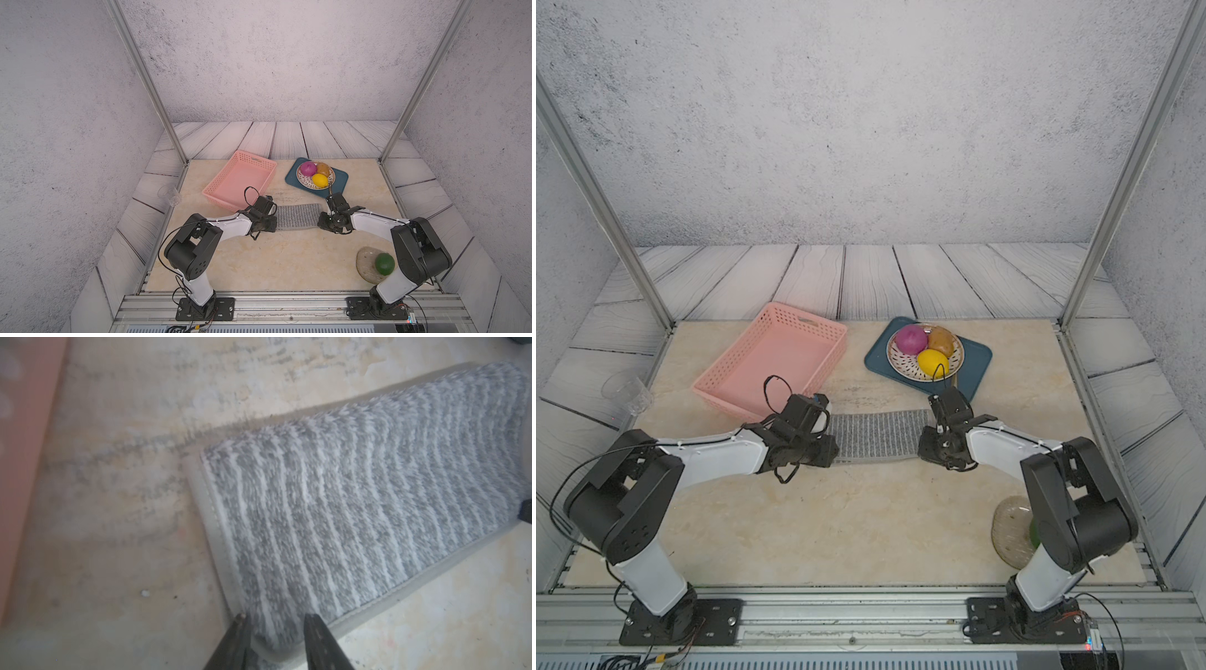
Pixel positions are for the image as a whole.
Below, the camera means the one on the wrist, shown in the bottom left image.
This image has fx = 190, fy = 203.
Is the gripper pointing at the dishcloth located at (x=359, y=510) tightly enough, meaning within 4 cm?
nope

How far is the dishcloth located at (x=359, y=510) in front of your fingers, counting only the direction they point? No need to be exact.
4 cm

